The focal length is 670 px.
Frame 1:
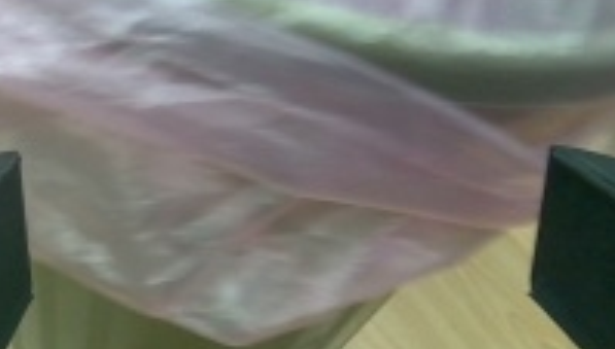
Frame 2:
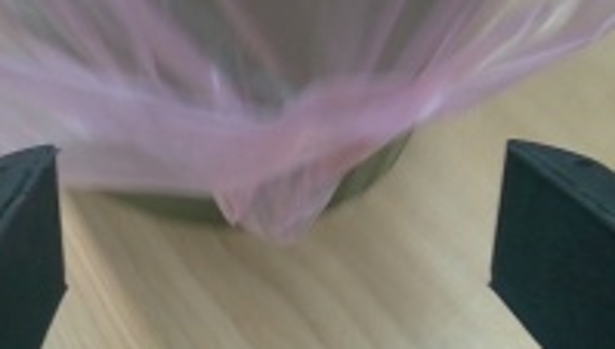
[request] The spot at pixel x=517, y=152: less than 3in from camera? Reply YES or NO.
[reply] NO.
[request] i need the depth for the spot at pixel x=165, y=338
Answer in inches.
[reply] 8.3
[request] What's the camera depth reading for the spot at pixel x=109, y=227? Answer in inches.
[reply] 9.1
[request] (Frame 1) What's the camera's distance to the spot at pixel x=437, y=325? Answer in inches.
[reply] 12.9
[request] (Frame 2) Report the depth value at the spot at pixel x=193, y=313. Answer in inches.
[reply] 8.6
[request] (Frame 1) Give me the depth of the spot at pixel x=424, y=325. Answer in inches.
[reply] 12.8
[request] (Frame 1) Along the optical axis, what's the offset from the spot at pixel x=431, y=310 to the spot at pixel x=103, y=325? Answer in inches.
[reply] -5.4
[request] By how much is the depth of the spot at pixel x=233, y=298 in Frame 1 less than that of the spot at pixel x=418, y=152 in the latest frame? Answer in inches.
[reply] 4.6
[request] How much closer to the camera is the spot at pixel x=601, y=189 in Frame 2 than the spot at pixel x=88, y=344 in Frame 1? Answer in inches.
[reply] 4.7
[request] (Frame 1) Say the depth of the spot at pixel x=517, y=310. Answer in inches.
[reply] 13.8
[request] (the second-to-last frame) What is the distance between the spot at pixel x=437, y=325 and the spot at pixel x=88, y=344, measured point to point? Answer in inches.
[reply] 6.9
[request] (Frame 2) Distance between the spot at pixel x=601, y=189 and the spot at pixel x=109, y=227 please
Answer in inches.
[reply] 7.0
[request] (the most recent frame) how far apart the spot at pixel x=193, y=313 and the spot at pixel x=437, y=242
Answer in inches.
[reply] 3.6
